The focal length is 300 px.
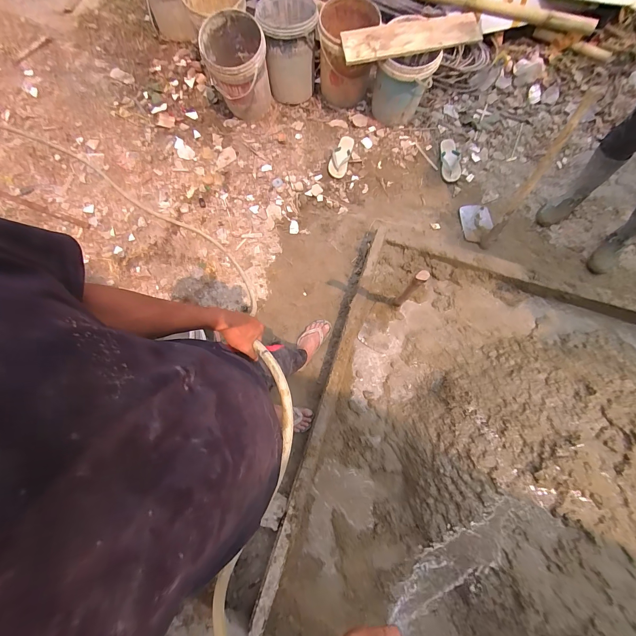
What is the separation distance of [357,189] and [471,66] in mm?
951

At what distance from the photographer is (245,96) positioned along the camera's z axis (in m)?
1.539

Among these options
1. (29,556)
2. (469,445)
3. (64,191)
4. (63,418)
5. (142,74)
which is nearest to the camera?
(29,556)

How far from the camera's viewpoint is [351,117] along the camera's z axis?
1725 millimetres

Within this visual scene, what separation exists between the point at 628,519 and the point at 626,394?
0.413 metres

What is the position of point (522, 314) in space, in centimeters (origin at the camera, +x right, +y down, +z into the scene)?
(95.5, -1.8, 139.6)

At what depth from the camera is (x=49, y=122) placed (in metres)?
1.707

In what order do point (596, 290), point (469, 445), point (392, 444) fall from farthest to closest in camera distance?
1. point (596, 290)
2. point (392, 444)
3. point (469, 445)

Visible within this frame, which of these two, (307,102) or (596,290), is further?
(307,102)

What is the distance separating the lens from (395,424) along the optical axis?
126.8cm

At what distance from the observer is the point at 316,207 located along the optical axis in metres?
1.617

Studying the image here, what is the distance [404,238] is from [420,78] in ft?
2.548

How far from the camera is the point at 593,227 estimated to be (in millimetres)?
1557

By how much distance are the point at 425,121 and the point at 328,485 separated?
1.974 metres

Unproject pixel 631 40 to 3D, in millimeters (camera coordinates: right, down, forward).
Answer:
(1762, -1559, 1680)

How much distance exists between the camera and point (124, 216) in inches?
61.64

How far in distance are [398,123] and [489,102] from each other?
0.539 m

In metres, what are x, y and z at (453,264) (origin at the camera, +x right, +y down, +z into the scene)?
(0.652, -0.258, 1.440)

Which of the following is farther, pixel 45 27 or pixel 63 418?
pixel 45 27

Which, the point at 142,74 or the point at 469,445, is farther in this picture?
the point at 142,74

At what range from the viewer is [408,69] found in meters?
1.415

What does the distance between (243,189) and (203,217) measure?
26.7 cm

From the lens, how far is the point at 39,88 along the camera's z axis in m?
1.751
